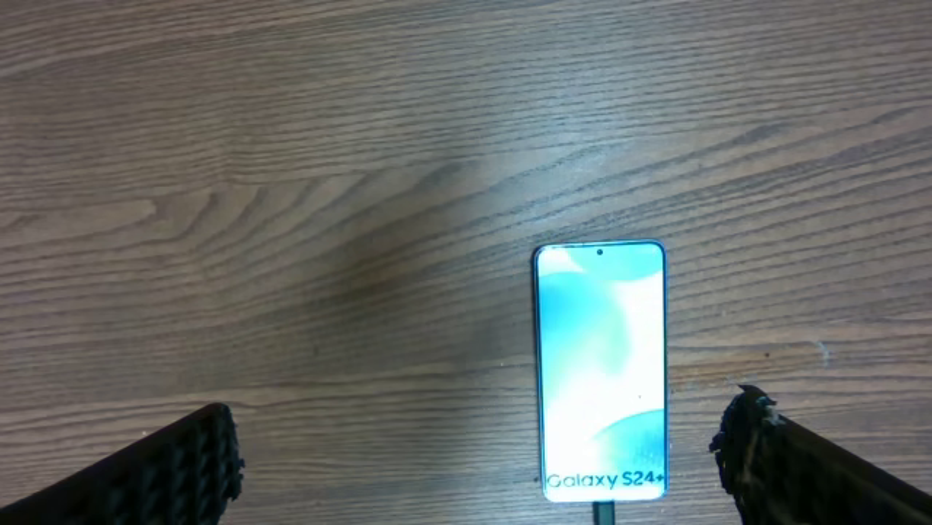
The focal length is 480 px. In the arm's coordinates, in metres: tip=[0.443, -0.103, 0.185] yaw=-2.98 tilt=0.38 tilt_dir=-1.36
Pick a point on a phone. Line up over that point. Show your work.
Phone: pixel (600, 279)
Going straight down, the gripper lands at: (471, 294)
Offset right in the image ~ 0.074 m
Offset up in the image ~ 0.011 m
Image right, in the arm's axes = (cos(yaw), sin(yaw)) = (cos(-2.98), sin(-2.98)) = (-0.987, -0.161)
Image up, in the arm's axes = (-sin(yaw), cos(yaw)) = (0.161, -0.987)
Move = offset right * image right + offset up * image up = 0.074 * (-0.987, -0.161) + 0.011 * (0.161, -0.987) = (-0.071, -0.023) m
Goal = tip + move = (0.443, -0.103) + (-0.071, -0.023) = (0.372, -0.126) m
Length of the move = sqrt((-0.071)**2 + (-0.023)**2) = 0.075 m
Already lined up (within 0.02 m)? 0.075 >= 0.02, so no
